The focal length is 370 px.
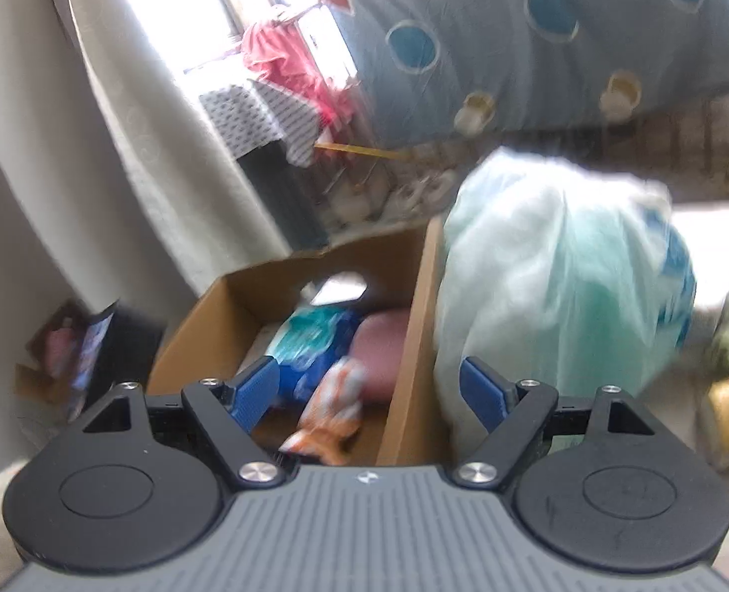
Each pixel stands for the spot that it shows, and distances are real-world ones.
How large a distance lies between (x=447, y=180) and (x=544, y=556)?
1.578 m

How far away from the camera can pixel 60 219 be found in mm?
570

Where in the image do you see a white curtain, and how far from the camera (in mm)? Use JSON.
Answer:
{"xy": [128, 137], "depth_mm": 595}

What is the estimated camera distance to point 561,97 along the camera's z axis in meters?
1.048

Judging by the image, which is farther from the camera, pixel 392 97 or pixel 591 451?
pixel 392 97

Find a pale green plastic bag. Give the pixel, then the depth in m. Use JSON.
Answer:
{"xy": [552, 290], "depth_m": 0.160}

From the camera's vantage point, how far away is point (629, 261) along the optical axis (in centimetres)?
15.1

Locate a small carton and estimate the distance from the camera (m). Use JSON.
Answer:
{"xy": [64, 351], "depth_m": 0.764}

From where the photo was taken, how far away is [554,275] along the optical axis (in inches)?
6.37

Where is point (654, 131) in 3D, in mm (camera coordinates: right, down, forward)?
(1089, -599, 950)

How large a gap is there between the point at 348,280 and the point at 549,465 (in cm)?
36.2

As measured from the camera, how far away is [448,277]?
0.227 m

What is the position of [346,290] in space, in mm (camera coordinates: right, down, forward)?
(-21, -6, 420)

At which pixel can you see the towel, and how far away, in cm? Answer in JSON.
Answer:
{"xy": [336, 411], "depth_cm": 32.9}

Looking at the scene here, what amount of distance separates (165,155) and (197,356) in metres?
0.538

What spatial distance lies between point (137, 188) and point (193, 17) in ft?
4.876

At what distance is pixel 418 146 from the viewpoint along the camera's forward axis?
5.102 ft

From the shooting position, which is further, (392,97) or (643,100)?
(392,97)

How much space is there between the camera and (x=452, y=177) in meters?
1.504

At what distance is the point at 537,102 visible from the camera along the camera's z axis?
43.80 inches

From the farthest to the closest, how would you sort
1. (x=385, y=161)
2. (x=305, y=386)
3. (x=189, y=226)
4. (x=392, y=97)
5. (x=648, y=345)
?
(x=385, y=161) > (x=392, y=97) > (x=189, y=226) > (x=305, y=386) > (x=648, y=345)
